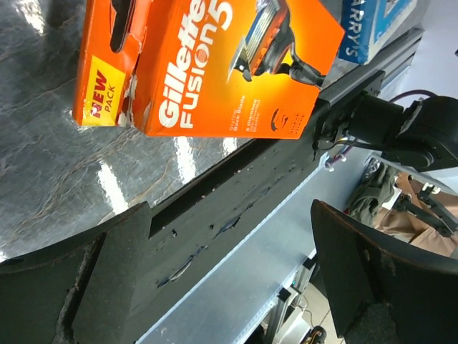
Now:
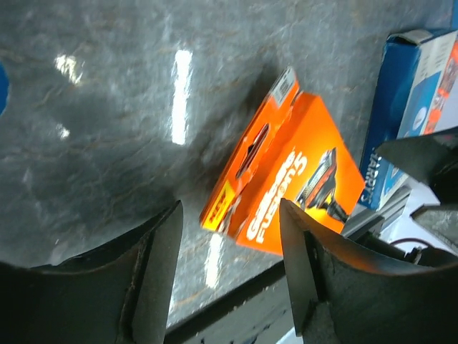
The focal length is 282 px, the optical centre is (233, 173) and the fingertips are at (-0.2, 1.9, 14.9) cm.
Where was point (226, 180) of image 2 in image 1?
[91, 54]
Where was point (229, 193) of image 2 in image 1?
[111, 74]
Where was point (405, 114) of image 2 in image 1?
out of view
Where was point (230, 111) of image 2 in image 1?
out of view
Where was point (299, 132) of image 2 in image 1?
out of view
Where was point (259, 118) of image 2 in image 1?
out of view
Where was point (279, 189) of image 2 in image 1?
[196, 56]
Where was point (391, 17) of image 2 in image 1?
out of view
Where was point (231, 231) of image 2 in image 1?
[137, 122]
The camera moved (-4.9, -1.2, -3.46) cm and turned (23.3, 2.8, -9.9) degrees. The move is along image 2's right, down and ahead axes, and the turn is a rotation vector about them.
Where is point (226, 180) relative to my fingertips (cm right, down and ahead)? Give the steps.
Same point in image 1: (91, 54)
Lens distortion: small
With the camera's turn undone = (91, 54) rotated by (-23.3, -2.8, 9.9) degrees = (99, 152)
Disparity in x = 99 - 226 = -127 px
Pixels from centre = 99 - 233 = -134 px
Depth = (focal length · move right - pixels from centre · move ahead) / disparity = (282 · (-4.9) - (-134) · (-3.46)) / (-127) = (-1381.8 - 463.64) / (-127) = -1845.44 / (-127) = 14.5 cm
Right of the camera = (x - centre x) · depth / focal length = (226 - 233) · 14.5 / 282 = -0.4 cm
Down from the camera = (y - centre y) · depth / focal length = (180 - 173) · 14.5 / 282 = 0.4 cm
Offset = (right, down, depth) - fingertips = (-0.4, 0.4, 14.5) - (-0.2, 1.9, 14.9) = (-0.2, -1.5, -0.4) cm
Is that point where the fingertips would close? maybe
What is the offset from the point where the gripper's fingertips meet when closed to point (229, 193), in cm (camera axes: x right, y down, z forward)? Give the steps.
Same point in image 1: (111, 74)
Lens distortion: small
With the camera's turn undone = (111, 74) rotated by (-23.3, -2.8, 9.9) degrees = (112, 172)
Disparity in x = 112 - 229 = -117 px
Pixels from centre = 112 - 233 = -121 px
Depth = (focal length · move right - pixels from centre · move ahead) / disparity = (282 · (-4.9) - (-121) · (-3.46)) / (-117) = (-1381.8 - 418.66) / (-117) = -1800.46 / (-117) = 15.4 cm
Right of the camera = (x - centre x) · depth / focal length = (229 - 233) · 15.4 / 282 = -0.2 cm
Down from the camera = (y - centre y) · depth / focal length = (193 - 173) · 15.4 / 282 = 1.1 cm
Offset = (right, down, depth) - fingertips = (-0.2, 1.1, 15.4) - (-0.2, 1.9, 14.9) = (0.0, -0.8, 0.5) cm
Is that point where the fingertips would close? maybe
